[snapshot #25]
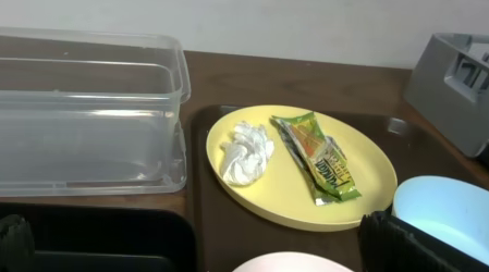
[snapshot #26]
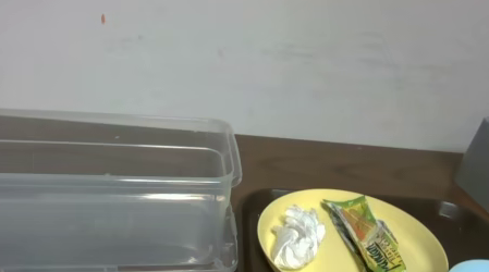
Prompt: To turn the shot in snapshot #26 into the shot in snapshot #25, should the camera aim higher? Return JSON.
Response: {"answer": "no"}

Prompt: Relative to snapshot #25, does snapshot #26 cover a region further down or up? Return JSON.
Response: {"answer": "up"}

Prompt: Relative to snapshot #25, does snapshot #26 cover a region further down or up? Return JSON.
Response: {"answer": "up"}

